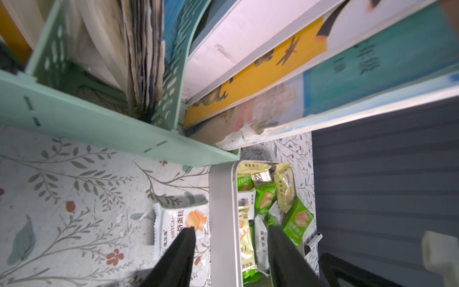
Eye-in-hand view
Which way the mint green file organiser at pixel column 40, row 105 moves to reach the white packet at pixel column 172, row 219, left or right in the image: right.
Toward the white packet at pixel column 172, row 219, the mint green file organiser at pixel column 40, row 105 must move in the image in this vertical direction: down.
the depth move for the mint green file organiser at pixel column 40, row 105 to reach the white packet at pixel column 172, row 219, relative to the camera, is farther
